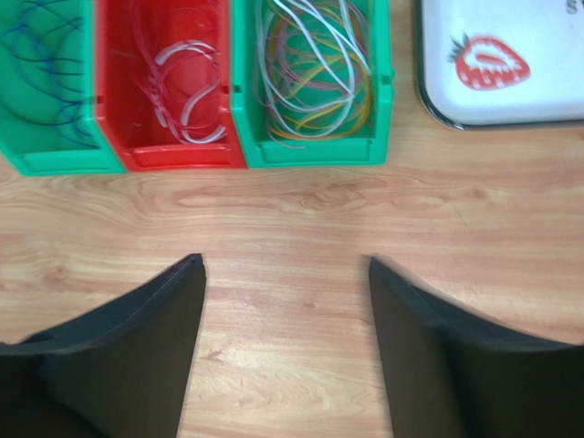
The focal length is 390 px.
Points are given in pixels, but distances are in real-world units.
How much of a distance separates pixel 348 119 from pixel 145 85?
20.0cm

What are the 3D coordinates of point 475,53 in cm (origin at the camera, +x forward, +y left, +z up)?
(34.1, -16.0, 14.4)

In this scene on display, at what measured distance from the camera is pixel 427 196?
0.35m

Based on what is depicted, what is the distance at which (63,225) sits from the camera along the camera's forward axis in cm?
42.1

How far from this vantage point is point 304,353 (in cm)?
37.5

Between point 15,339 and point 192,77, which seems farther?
point 15,339

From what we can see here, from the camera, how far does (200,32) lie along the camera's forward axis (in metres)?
0.39

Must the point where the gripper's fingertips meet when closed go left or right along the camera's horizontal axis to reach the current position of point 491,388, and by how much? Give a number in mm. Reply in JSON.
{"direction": "right", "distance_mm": 32}

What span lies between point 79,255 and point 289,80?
28.6cm

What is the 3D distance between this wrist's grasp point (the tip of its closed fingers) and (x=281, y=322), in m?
0.24

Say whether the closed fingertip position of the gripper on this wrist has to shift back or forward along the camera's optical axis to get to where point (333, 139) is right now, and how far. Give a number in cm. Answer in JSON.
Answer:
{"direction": "forward", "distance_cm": 17.2}

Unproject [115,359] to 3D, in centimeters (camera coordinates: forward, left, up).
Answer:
(7.2, 3.3, -2.6)

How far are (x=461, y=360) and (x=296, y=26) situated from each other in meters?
0.36

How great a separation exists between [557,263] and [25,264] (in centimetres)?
53.3

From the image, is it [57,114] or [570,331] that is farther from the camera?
[57,114]

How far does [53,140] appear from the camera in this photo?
16.00 inches

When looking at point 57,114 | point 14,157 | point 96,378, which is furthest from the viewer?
point 57,114

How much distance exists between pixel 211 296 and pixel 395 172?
214 mm

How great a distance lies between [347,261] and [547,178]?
186 mm

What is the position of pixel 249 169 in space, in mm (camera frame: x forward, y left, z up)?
(382, 42, 49)

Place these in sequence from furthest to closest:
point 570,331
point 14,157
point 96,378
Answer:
point 14,157
point 570,331
point 96,378

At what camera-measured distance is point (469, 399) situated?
0.207ft

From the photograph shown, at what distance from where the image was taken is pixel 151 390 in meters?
0.09

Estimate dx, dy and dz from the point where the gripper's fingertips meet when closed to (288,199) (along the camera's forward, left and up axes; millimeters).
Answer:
(227, 0, 35)

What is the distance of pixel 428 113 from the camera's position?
0.35 m

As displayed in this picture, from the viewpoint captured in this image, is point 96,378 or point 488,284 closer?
point 96,378

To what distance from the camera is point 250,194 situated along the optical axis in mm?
383
